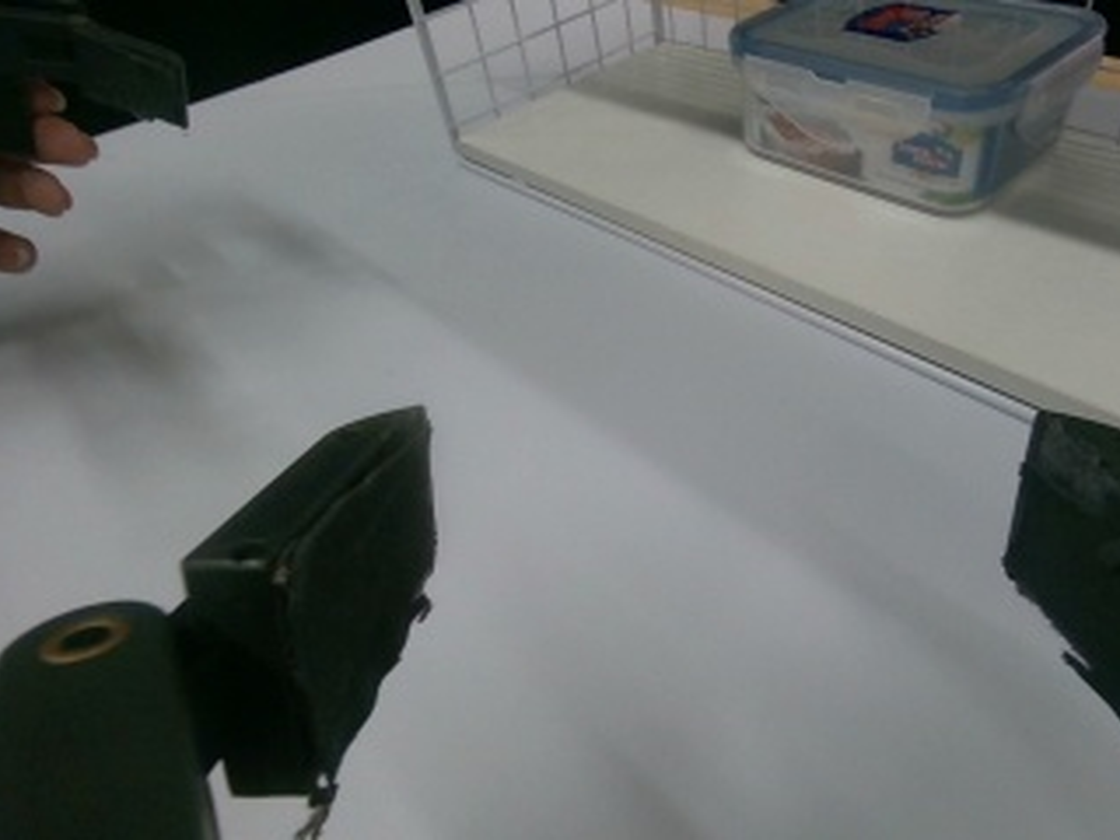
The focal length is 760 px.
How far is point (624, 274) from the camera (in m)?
0.310
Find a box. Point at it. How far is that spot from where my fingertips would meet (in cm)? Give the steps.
Where the fingertips would meet: at (706, 463), depth ≈ 11.2 cm
Box: at (908, 96), depth ≈ 25.9 cm
Forward = object depth - fingertip depth = 25.9 - 11.2 = 14.7 cm
Right of the fingertips ≈ 8.1 cm
Down from the fingertips ≈ -11.7 cm
Total distance = √(forward² + right² + down²) = √(14.7² + 8.1² + (-11.7)²) = 20.5 cm
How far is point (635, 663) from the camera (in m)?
0.186
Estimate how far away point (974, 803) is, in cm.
15.5
